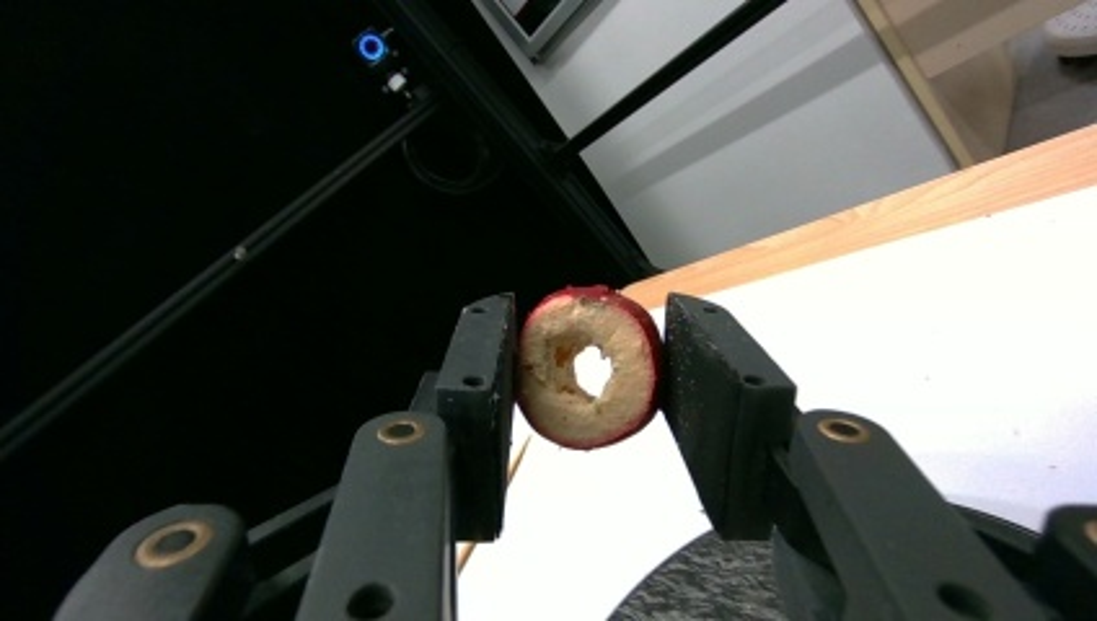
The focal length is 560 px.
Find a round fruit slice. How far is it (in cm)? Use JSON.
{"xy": [583, 316], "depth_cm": 10.6}
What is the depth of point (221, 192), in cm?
125.1
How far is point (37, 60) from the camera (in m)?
1.103
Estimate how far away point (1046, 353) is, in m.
0.215
